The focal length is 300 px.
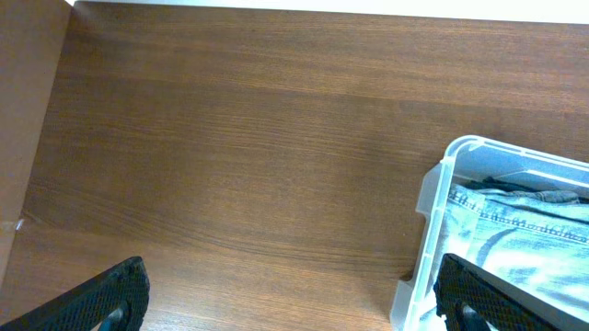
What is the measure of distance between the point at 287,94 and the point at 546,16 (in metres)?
0.425

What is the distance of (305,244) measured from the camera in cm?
45.7

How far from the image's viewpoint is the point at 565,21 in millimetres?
468

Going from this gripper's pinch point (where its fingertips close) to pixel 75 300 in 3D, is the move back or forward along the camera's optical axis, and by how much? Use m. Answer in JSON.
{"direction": "back", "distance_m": 0.029}

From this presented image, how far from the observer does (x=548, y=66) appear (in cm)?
46.2

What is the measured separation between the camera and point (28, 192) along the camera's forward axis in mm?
518

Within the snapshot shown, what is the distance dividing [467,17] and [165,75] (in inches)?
20.51

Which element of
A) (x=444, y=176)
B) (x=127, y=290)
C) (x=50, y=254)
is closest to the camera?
(x=127, y=290)

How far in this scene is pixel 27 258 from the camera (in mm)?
500

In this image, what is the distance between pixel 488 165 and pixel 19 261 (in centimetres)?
73.7

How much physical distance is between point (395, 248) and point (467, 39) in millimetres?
355

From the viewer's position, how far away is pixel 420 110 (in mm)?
471

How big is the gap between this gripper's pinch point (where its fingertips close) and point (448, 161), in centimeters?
28.5

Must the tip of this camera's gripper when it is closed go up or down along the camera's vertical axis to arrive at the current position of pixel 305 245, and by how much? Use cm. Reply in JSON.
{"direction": "down", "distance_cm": 8.8}

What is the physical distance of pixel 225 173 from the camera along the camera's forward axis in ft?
1.598

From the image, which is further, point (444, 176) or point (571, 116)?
point (571, 116)

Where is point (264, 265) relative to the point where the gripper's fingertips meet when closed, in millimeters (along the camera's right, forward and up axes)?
(-48, 363, -118)

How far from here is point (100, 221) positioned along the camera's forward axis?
19.54 inches

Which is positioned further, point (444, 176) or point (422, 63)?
point (422, 63)

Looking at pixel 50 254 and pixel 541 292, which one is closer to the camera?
pixel 541 292

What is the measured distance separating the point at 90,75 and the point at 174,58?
0.532 feet

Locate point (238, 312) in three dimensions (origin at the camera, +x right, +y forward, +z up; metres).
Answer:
(-0.088, 0.451, -0.221)

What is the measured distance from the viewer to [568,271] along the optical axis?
0.332m

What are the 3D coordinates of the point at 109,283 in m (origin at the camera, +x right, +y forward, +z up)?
(-0.048, 0.076, -0.030)

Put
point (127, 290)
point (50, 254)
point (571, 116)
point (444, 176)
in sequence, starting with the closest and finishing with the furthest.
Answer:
point (127, 290), point (444, 176), point (571, 116), point (50, 254)

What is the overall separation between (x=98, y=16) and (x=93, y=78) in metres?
0.126

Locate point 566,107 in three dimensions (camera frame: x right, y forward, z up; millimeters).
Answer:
(411, 450, 90)
